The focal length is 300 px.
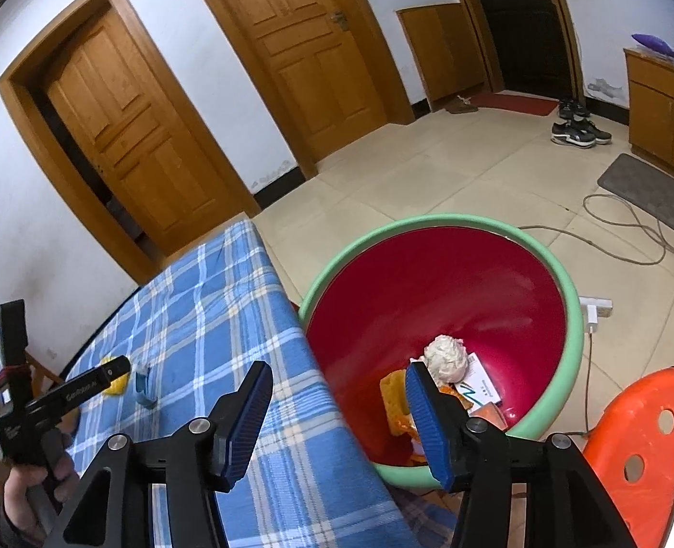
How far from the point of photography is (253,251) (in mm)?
355

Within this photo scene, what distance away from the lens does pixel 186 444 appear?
6.2 centimetres

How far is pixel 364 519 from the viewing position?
0.383 feet

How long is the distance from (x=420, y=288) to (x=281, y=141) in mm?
1664

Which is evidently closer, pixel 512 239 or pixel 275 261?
pixel 512 239

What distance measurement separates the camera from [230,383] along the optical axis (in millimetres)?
223

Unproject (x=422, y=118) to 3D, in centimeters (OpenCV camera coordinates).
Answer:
(64.4, -119.6, 199.4)

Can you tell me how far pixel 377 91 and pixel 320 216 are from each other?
128.8 centimetres

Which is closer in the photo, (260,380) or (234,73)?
(260,380)

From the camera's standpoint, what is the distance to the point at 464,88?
2.00 m

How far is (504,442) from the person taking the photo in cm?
6.2

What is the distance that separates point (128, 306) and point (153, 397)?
246 millimetres

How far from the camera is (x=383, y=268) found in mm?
319

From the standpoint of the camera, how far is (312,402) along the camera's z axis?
0.18 meters

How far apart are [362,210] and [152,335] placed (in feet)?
3.83

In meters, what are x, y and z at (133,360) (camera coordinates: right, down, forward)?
(-0.269, 0.110, 0.313)

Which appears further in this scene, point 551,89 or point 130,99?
point 551,89

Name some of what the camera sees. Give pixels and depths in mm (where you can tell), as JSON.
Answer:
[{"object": "yellow sponge", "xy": [392, 392], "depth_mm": 345}, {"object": "small box", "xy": [482, 386], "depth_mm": 351}, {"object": "white paper ball", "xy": [447, 357], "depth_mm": 368}, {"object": "orange stool", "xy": [645, 422]}, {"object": "red basin", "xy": [570, 342], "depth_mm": 133}]
